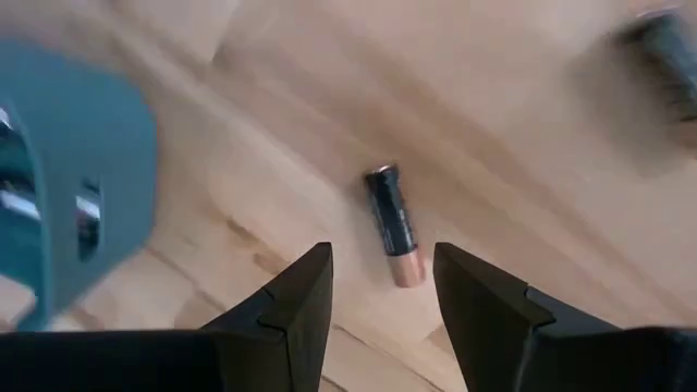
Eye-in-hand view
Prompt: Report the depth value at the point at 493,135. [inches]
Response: 5.0 in

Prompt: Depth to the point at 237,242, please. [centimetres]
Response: 16.9 cm

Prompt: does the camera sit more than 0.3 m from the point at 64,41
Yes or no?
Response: no

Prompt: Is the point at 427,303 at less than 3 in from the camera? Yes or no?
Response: no

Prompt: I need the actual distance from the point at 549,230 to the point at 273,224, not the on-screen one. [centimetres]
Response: 11.4 cm

